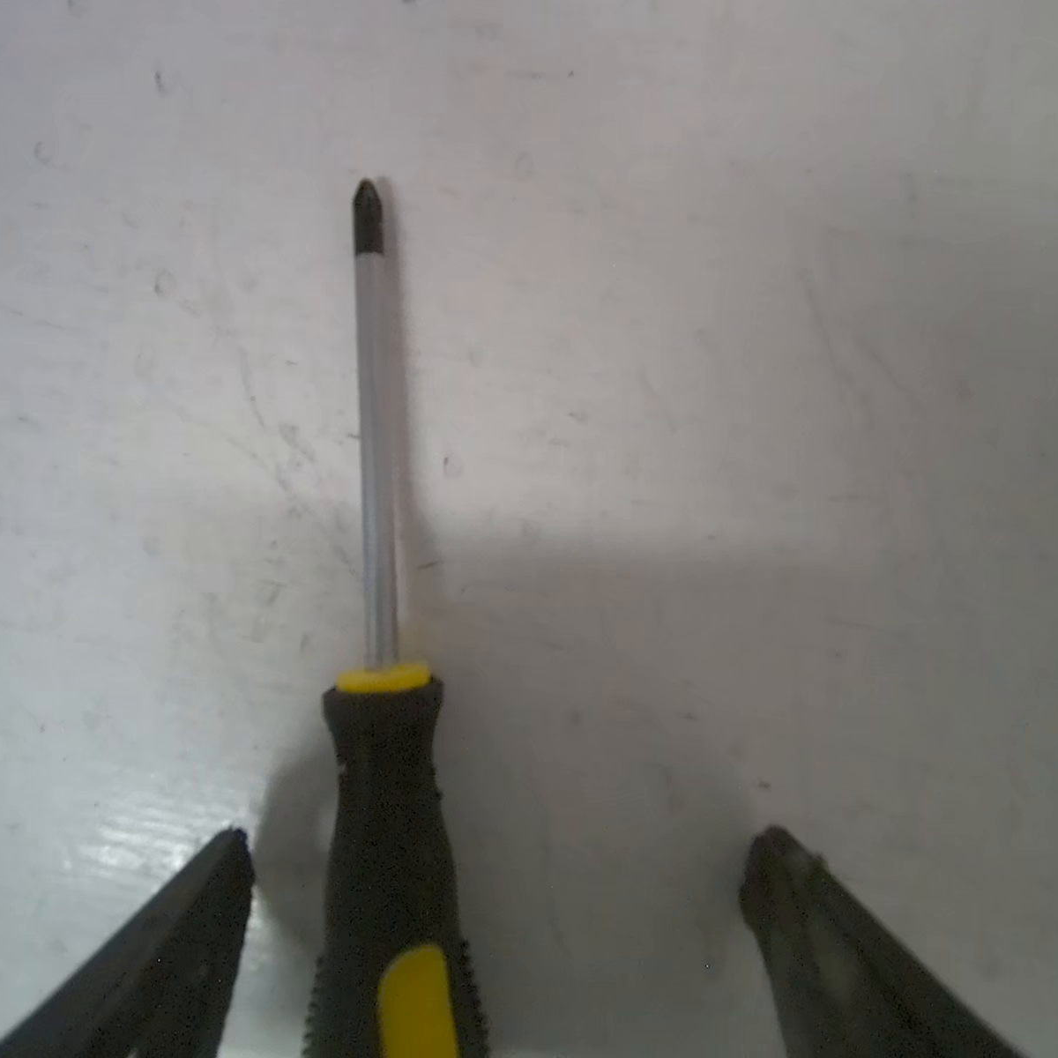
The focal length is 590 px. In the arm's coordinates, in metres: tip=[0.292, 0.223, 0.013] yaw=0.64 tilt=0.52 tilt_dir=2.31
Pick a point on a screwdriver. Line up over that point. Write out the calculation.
Screwdriver: pixel (394, 1004)
Where the gripper would land: (496, 845)
Offset right in the image ≈ -0.013 m
Offset up in the image ≈ -0.010 m
Image right, in the arm's axes = (cos(yaw), sin(yaw)) = (cos(0.64), sin(0.64)) = (0.802, 0.597)
Image up, in the arm's axes = (-sin(yaw), cos(yaw)) = (-0.597, 0.802)
Move = offset right × image right + offset up × image up = -0.013 × (0.802, 0.597) + (-0.010) × (-0.597, 0.802) = (-0.004, -0.016) m
New position = tip + move = (0.292, 0.223) + (-0.004, -0.016) = (0.288, 0.207) m
Length of the move = √((-0.004)² + (-0.016)²) = 0.016 m
Lined up to begin with (within 0.02 m)? 0.016 < 0.02, so yes
